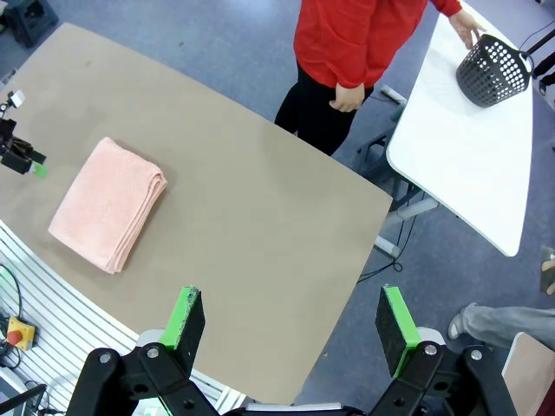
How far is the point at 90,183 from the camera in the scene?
0.61m

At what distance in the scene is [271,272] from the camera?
0.70m

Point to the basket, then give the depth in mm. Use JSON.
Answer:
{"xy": [494, 65], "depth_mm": 778}

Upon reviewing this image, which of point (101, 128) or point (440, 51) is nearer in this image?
point (101, 128)

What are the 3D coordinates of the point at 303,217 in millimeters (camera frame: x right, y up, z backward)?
(61, -7, -737)

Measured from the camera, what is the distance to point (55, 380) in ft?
2.17

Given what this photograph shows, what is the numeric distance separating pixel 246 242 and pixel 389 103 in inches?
68.12

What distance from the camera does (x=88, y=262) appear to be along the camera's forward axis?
0.62m

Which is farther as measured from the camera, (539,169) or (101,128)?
(539,169)

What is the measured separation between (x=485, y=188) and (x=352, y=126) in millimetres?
1115

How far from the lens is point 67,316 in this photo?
2.328ft

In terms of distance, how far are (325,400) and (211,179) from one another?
1.39m

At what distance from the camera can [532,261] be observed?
189.2 centimetres

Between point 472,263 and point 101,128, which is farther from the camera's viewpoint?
point 472,263

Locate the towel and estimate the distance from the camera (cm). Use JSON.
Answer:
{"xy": [108, 204], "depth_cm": 60.9}

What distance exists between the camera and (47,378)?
65.6 centimetres

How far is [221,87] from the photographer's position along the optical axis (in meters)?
1.74

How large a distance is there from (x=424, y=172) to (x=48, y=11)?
2682 millimetres

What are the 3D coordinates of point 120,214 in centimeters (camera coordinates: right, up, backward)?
(-33.3, -0.1, -60.9)
